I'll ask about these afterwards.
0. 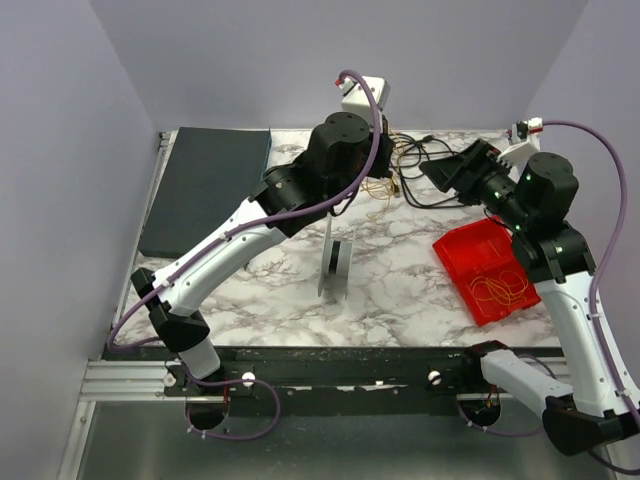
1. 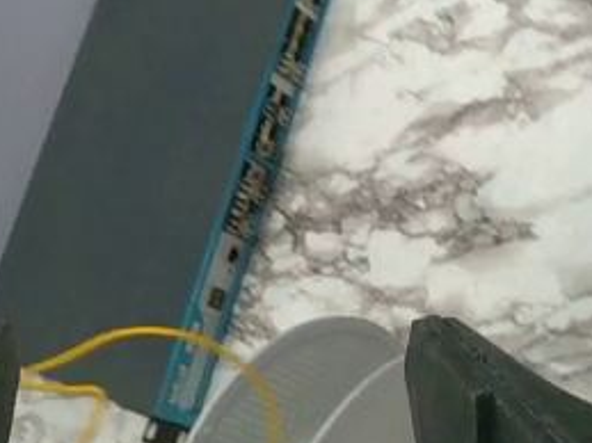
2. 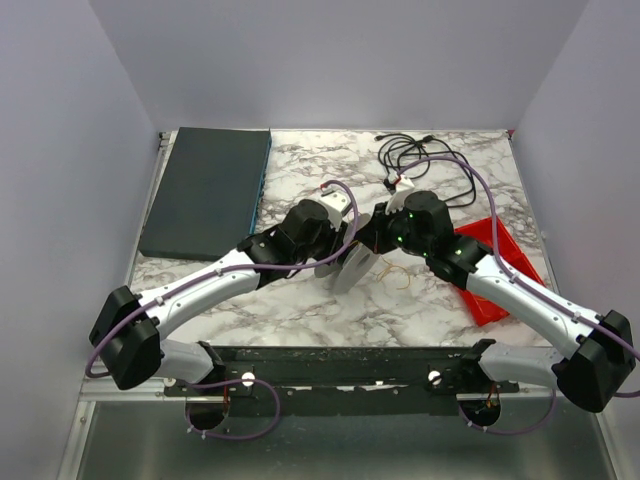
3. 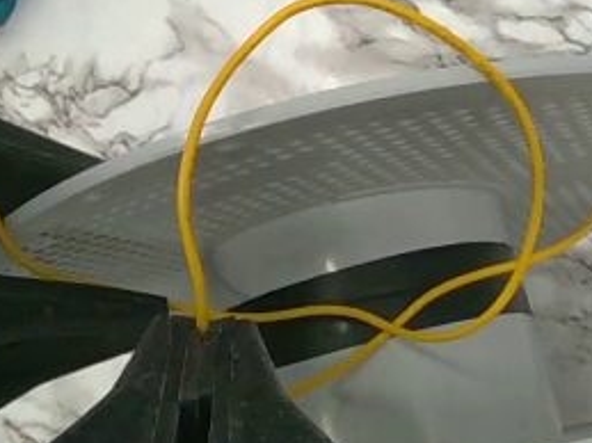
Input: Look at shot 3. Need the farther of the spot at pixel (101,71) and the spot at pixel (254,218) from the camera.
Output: The farther one is the spot at pixel (101,71).
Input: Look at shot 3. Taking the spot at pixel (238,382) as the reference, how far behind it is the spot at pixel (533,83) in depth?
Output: by 5.0 centimetres
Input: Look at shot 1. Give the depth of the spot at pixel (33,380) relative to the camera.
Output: Close to 77.2 centimetres.
